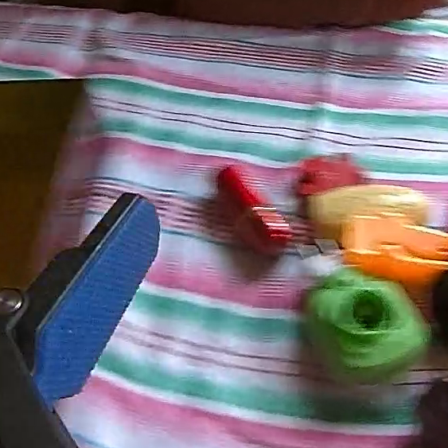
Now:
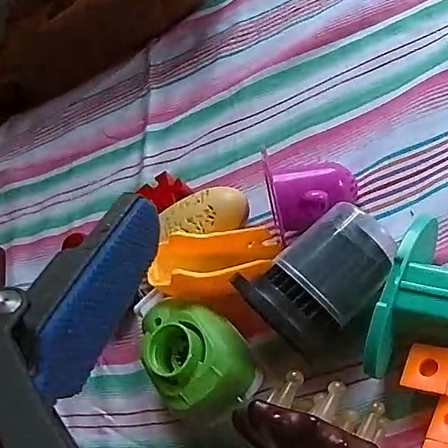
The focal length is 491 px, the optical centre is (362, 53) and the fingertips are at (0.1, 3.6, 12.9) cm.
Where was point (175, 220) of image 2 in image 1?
[367, 201]
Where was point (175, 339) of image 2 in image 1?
[364, 303]
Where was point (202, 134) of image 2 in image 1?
[380, 135]
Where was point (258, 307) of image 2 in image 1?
out of view
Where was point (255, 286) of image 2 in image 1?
out of view
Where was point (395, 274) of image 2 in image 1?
out of view
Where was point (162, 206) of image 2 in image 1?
[342, 181]
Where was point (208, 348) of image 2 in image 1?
[400, 320]
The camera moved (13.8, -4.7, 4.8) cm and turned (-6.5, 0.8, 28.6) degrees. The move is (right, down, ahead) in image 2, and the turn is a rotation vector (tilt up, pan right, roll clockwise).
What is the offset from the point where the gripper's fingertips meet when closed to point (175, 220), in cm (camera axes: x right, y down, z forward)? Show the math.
In image 1: (367, 201)
Lens distortion: too large to triangulate
Depth by eye ≈ 24.8 cm
Right of the camera ≈ -10.4 cm
Down from the camera ≈ 9.2 cm
From the fingertips = (right, down, depth) − fingertips = (-10.4, 9.2, 24.8) − (0.1, 3.6, 12.9) = (-10.5, 5.6, 11.9) cm
Between the fingers? no
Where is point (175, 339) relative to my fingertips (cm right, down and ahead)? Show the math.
In image 1: (364, 303)
Lens distortion: too large to triangulate
Depth by eye ≈ 19.1 cm
Right of the camera ≈ -8.8 cm
Down from the camera ≈ 13.5 cm
From the fingertips = (right, down, depth) − fingertips = (-8.8, 13.5, 19.1) − (0.1, 3.6, 12.9) = (-8.9, 9.9, 6.2) cm
Between the fingers? no
